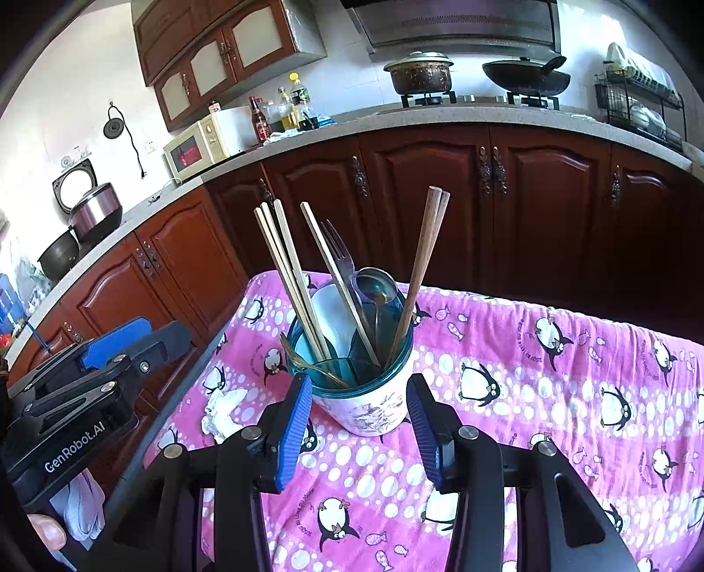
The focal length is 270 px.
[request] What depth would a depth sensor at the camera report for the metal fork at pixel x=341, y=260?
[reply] 26.4 cm
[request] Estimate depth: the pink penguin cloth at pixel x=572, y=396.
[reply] 23.2 cm
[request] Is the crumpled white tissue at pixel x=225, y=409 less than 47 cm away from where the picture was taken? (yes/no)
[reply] yes
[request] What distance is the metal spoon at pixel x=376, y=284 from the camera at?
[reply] 25.3 cm
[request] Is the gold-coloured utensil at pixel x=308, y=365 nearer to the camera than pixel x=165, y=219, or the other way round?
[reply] the gold-coloured utensil at pixel x=308, y=365
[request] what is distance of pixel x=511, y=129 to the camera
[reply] 52.3 cm
